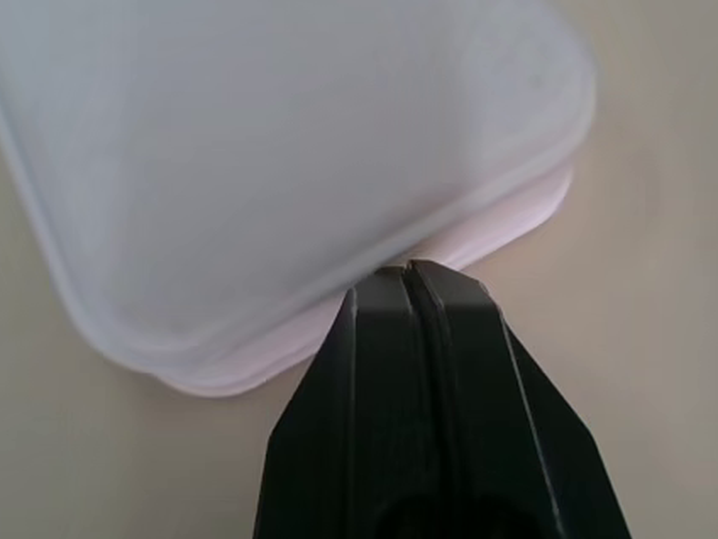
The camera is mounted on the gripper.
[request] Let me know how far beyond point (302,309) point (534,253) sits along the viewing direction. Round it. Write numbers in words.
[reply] Two centimetres.
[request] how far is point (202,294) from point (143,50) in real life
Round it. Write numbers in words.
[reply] Four centimetres.
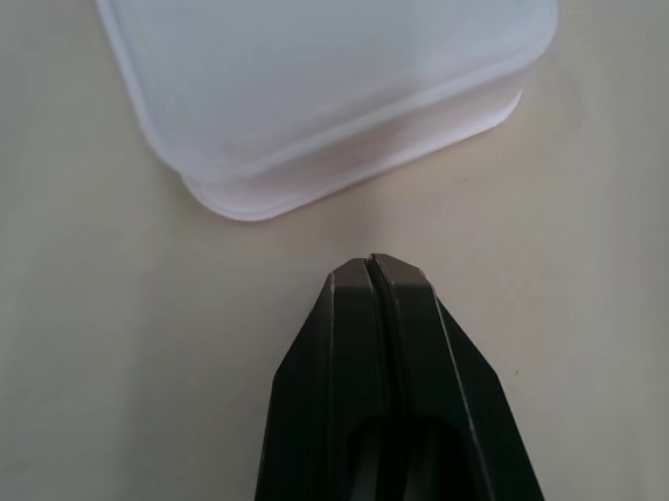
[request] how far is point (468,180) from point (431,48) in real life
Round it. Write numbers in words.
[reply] Three centimetres.
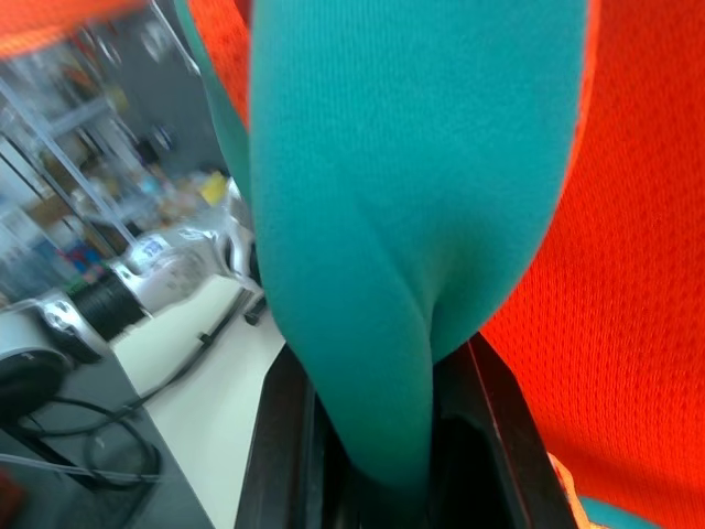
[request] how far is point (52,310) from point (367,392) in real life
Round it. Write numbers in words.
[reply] Thirty-six centimetres.
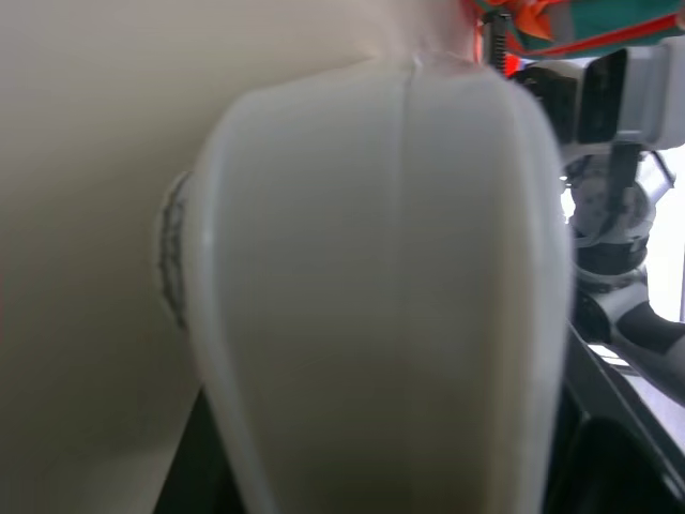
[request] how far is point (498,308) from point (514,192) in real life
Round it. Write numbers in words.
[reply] Two centimetres.
